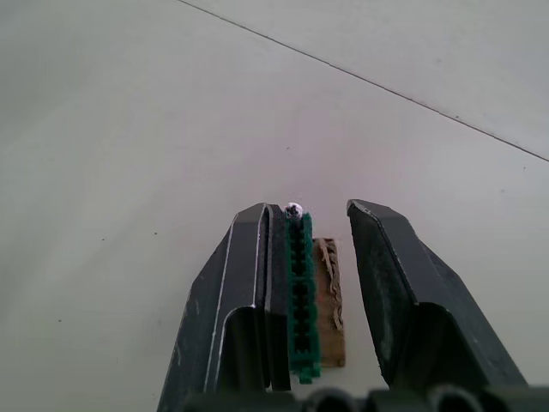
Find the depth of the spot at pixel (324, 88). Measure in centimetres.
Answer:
Its depth is about 16.4cm.
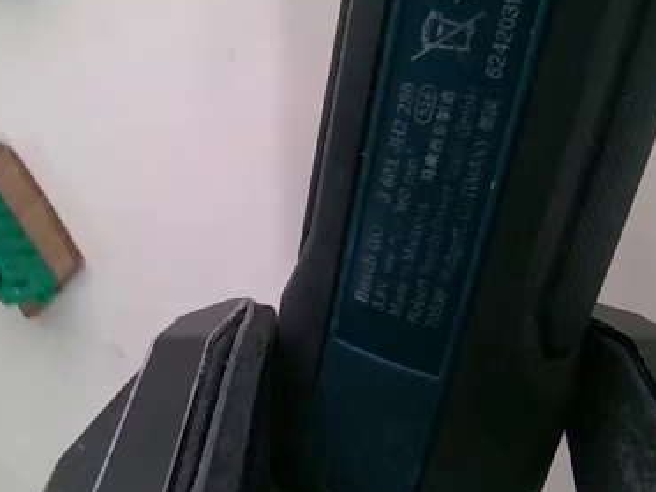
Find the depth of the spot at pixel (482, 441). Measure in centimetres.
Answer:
Its depth is about 7.4cm.
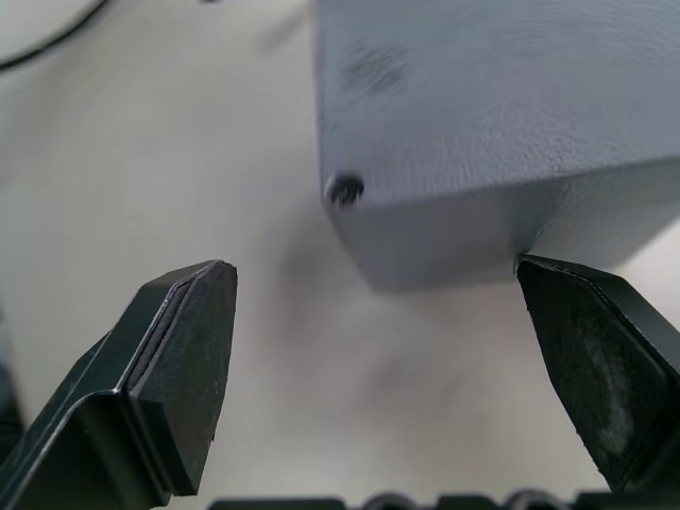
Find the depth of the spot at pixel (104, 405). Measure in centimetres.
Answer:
Its depth is about 5.6cm.
